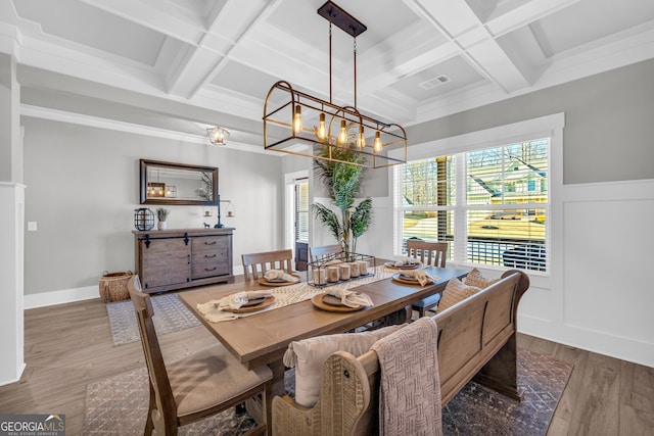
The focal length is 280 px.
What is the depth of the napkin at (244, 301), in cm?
164.2
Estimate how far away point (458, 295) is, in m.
1.71
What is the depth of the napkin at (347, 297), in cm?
163.2
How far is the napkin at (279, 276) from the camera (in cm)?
217.0
